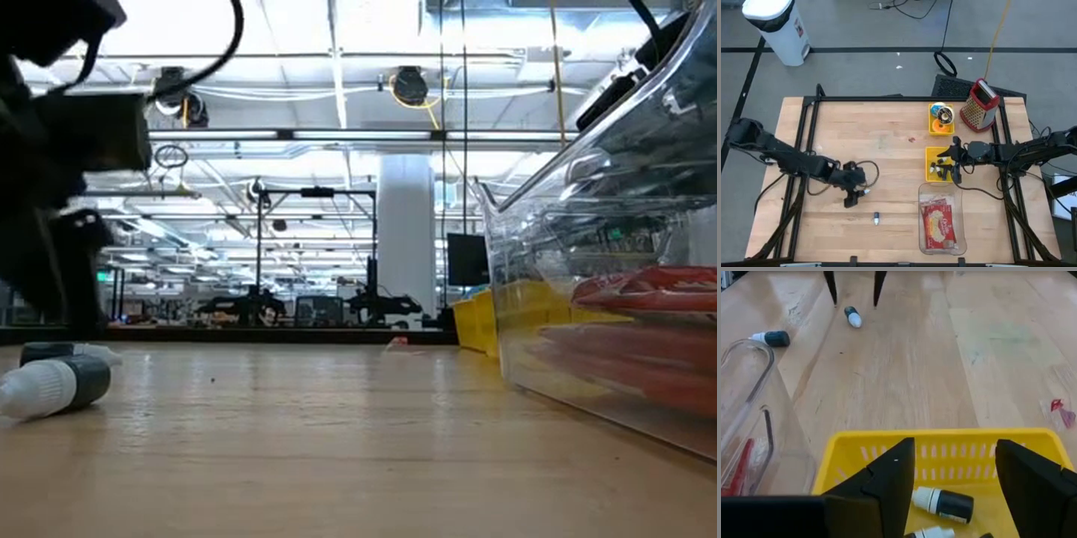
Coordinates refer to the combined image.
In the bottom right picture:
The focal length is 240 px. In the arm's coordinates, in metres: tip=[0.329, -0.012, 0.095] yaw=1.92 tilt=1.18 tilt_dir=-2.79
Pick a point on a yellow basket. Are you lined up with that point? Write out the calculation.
Yellow basket: pixel (945, 455)
Where the gripper would land if it went straight down: (946, 526)
Offset right in the image ≈ 0.000 m
Offset up in the image ≈ 0.037 m
Image right, in the arm's axes = (cos(yaw), sin(yaw)) = (cos(1.92), sin(1.92)) = (-0.342, 0.940)
Image up, in the arm's axes = (-sin(yaw), cos(yaw)) = (-0.940, -0.342)
Move = offset right · image right + offset up · image up = 0.000 · (-0.342, 0.940) + 0.037 · (-0.940, -0.342) = (-0.035, -0.013) m
Goal = tip + move = (0.329, -0.012) + (-0.035, -0.013) = (0.294, -0.025) m
Length of the move = √((-0.035)² + (-0.013)²) = 0.037 m
Lined up (within 0.02 m)? 0.037 ≥ 0.02, so no
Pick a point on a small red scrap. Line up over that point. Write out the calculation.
Small red scrap: pixel (1061, 412)
Where the gripper would land if it went straight down: (946, 526)
Offset right in the image ≈ 0.127 m
Offset up in the image ≈ 0.115 m
Image right, in the arm's axes = (cos(yaw), sin(yaw)) = (cos(1.92), sin(1.92)) = (-0.342, 0.940)
Image up, in the arm's axes = (-sin(yaw), cos(yaw)) = (-0.940, -0.342)
Move = offset right · image right + offset up · image up = 0.127 · (-0.342, 0.940) + 0.115 · (-0.940, -0.342) = (-0.152, 0.080) m
Goal = tip + move = (0.329, -0.012) + (-0.152, 0.080) = (0.177, 0.068) m
Length of the move = √((-0.152)² + 0.080²) = 0.172 m
Already lined up (within 0.02 m)? 0.172 ≥ 0.02, so no
